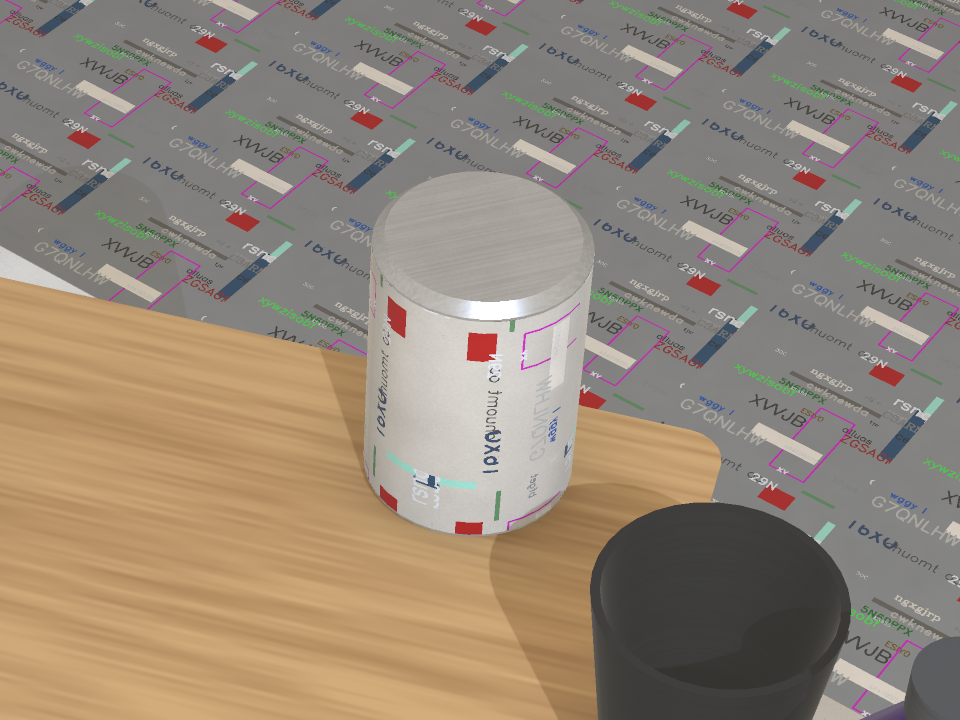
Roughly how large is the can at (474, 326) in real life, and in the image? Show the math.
Real size ~ 12.6 cm
Endpoints: (456, 534), (489, 172)
Size in pixels = sqrt((489 - 456)**2 + (534 - 172)**2) = 364 px
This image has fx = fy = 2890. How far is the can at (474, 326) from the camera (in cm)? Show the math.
Depth = focal length * real size / size in pixels = 2890 * 12.6 / 364 = 100.0 cm
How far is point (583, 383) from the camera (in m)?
2.395
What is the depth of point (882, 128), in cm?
266.4
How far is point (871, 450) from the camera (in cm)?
235.5
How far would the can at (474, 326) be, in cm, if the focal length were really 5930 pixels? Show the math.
Depth = focal length * real size / size in pixels = 5930 * 12.6 / 364 = 205.3 cm
